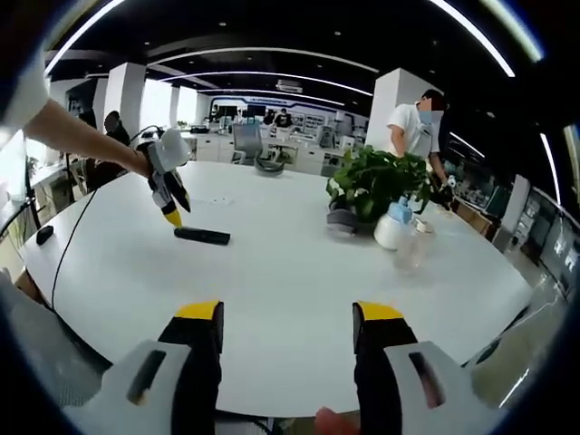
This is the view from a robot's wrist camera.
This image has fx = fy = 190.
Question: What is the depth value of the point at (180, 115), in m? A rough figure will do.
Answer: approx. 4.58 meters

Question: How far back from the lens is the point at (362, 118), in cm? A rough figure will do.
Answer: approx. 485 centimeters

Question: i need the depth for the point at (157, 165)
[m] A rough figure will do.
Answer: approx. 0.28 meters

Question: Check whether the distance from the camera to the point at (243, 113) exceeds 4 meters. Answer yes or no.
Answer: yes

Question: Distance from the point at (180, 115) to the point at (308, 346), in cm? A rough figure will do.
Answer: approx. 640 centimeters

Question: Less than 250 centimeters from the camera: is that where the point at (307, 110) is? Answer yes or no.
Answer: no

